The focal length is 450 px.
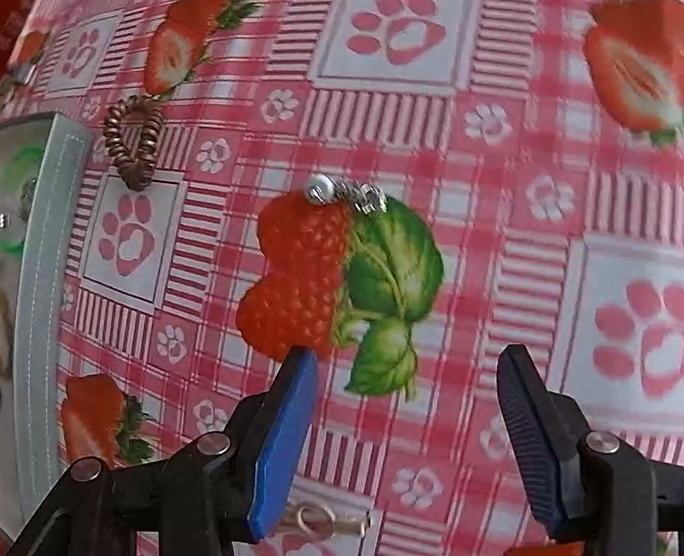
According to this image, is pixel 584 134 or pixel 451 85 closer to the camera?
pixel 584 134

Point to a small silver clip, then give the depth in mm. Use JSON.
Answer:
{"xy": [318, 520], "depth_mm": 177}

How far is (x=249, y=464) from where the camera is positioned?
7.8cm

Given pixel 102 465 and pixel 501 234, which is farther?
pixel 501 234

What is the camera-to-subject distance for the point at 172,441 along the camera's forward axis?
0.674ft

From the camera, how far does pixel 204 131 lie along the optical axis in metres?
0.216

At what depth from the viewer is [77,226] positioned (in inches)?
9.67

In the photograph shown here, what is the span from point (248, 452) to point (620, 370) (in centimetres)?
13.6

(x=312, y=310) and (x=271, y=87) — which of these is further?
(x=271, y=87)

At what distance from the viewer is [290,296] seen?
190mm

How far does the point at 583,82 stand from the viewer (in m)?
0.157

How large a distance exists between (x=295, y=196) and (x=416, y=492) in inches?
5.29

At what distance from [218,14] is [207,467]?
0.248 meters

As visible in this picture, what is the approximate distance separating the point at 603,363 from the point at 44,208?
29.4 cm

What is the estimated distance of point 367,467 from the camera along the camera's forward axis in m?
0.172

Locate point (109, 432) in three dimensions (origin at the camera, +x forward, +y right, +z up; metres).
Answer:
(0.222, -0.134, -0.089)

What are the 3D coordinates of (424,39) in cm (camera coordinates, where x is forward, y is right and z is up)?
(18.3, 3.5, 10.9)

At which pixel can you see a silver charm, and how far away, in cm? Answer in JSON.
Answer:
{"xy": [343, 191], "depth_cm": 18.3}

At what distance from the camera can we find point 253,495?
72 millimetres
